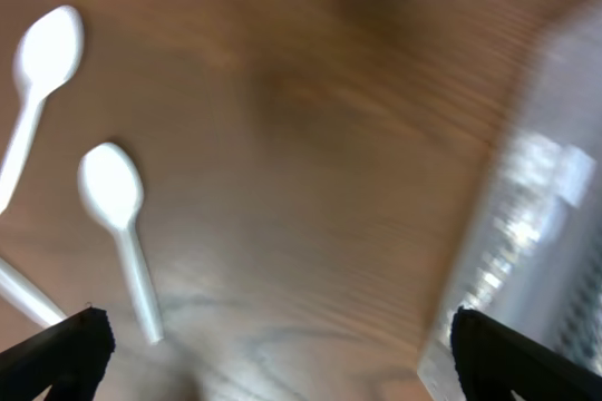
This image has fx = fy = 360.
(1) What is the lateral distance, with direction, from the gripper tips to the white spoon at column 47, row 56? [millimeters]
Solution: 183 mm to the left
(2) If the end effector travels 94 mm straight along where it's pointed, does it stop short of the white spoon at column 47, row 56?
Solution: yes
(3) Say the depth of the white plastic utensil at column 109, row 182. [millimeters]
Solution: about 296 mm
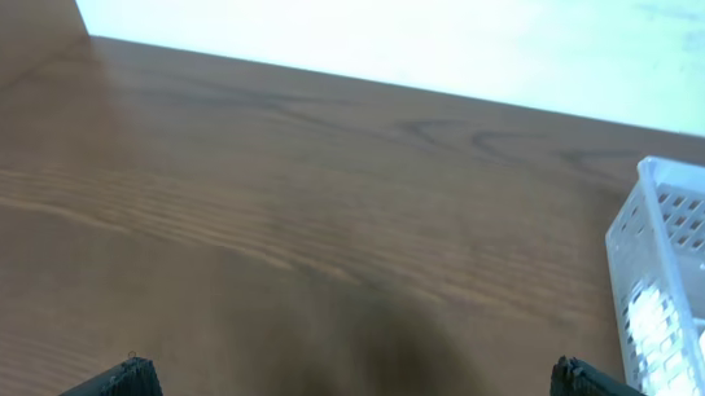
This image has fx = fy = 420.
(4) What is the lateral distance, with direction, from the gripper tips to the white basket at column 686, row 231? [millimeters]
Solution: 317 mm to the right
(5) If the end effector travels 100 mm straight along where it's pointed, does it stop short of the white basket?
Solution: yes
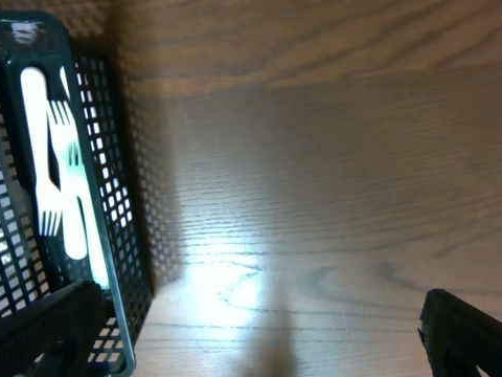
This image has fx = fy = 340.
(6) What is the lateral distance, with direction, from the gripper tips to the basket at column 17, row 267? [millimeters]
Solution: 228 mm to the left
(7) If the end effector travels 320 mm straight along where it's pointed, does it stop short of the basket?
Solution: no
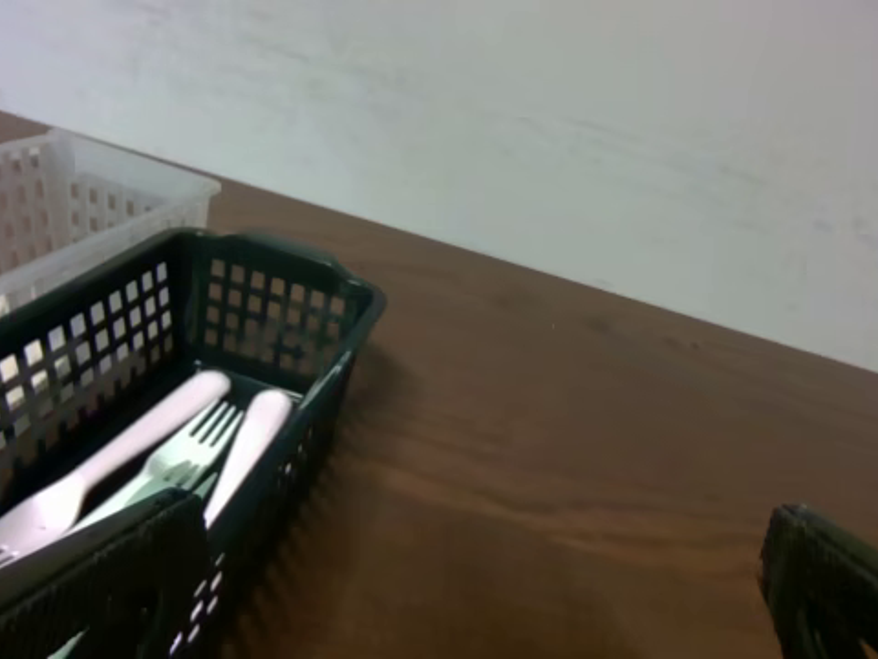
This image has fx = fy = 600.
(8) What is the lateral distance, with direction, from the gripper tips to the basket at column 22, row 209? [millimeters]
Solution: 284 mm to the left
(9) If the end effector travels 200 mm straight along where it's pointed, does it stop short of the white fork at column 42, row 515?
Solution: no
